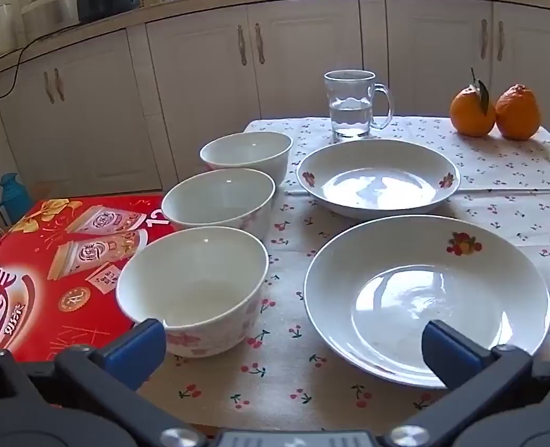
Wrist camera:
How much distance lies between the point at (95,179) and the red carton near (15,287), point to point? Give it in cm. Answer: around 133.0 centimeters
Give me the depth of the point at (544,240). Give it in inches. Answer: around 13.1 inches
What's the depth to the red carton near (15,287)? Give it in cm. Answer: around 41.0 centimeters
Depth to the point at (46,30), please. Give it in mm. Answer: around 1330 millimeters
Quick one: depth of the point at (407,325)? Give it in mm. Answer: around 265 millimeters
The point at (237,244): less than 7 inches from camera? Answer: no
